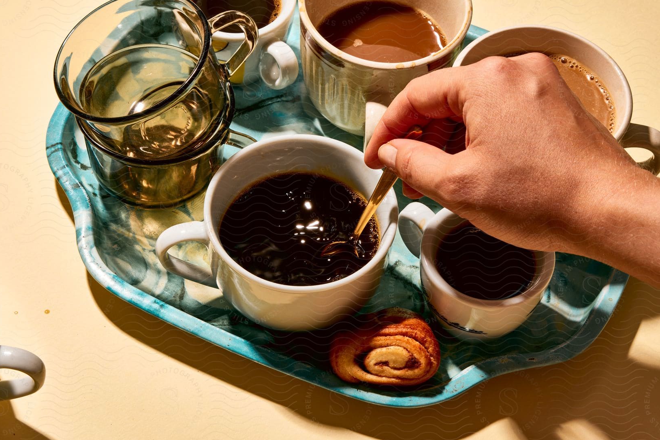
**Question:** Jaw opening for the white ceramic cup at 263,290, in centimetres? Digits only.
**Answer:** 10.1

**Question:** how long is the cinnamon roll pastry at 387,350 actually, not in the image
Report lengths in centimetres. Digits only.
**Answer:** 5.7

